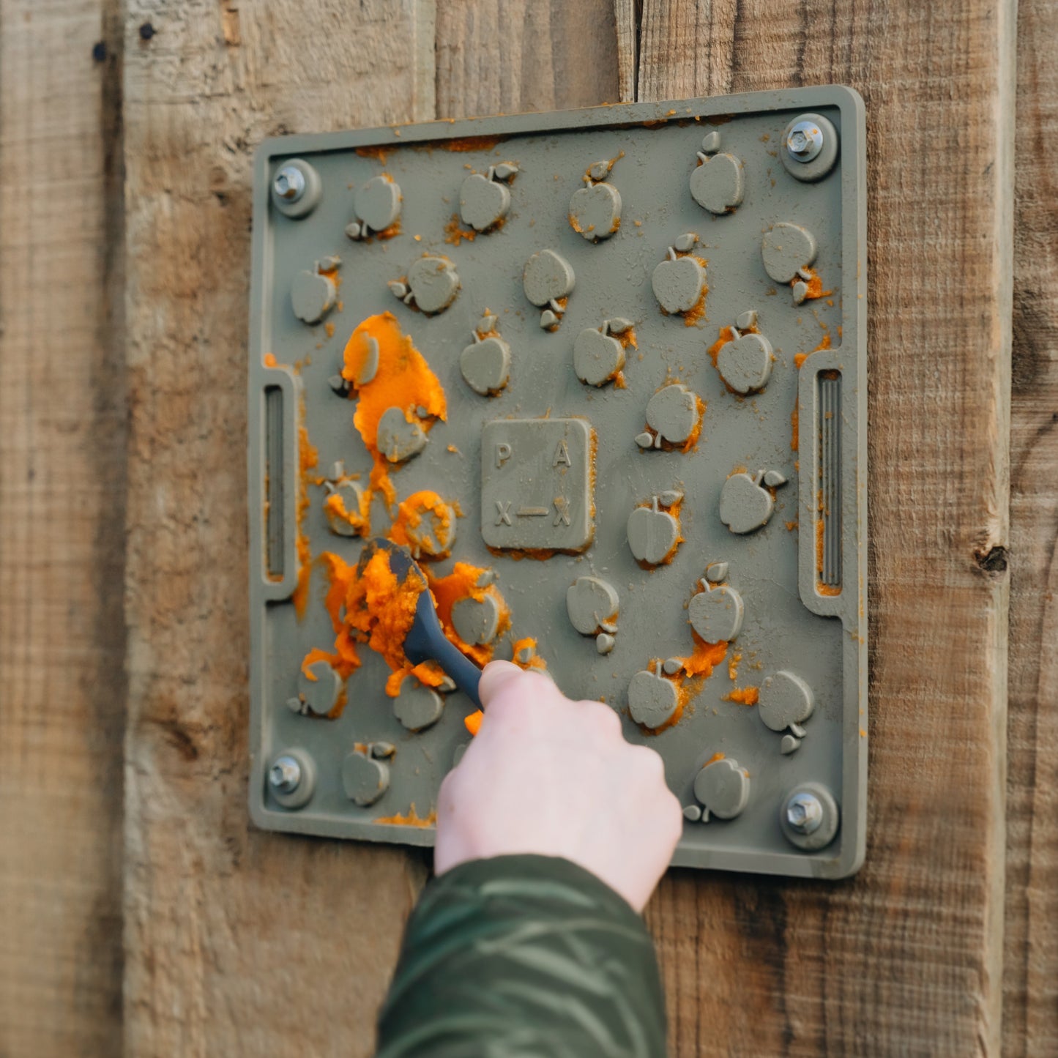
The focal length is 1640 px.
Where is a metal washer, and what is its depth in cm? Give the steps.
Location: (819, 159)
Endpoints: (803, 181), (821, 114)
Span in the image = √((821 − 803)² + (181 − 114)²) = 69 px
Actual span ≈ 2.8 cm
Distance = focal length × actual span / span in the image = 1640 × 2.8 / 69 = 66.6 cm
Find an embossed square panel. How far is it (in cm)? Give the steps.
Location: (572, 457)
Endpoints: (545, 118), (677, 859)
Span in the image = √((677 − 545)² + (859 − 118)²) = 753 px
Actual span ≈ 31.7 cm
Distance = focal length × actual span / span in the image = 1640 × 31.7 / 753 = 69.0 cm
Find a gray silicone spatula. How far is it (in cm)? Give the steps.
Location: (427, 623)
Endpoints: (375, 537), (479, 708)
Span in the image = √((479 − 375)² + (708 − 537)²) = 200 px
Actual span ≈ 8.5 cm
Distance = focal length × actual span / span in the image = 1640 × 8.5 / 200 = 69.7 cm
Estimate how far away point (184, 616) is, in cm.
76.8
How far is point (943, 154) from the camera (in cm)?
65.8
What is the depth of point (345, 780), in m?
0.722
